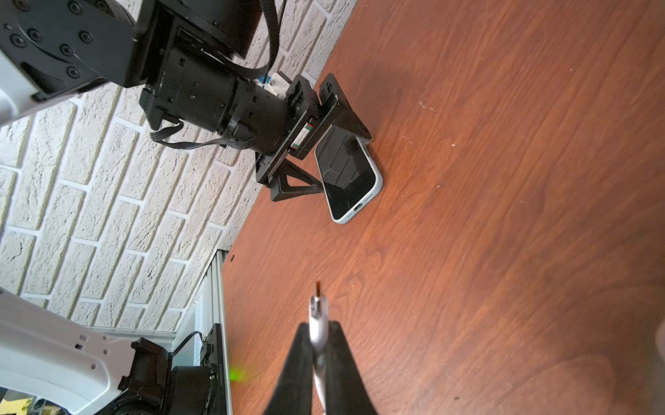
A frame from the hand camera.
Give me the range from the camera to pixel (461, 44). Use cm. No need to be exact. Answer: 23 centimetres.
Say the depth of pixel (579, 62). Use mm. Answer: 150 millimetres.
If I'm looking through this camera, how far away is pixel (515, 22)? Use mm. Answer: 192 millimetres.
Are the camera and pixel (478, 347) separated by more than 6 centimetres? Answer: Yes.
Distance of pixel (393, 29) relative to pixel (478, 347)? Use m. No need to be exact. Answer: 0.36 metres.
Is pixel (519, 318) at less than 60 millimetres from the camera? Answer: No.
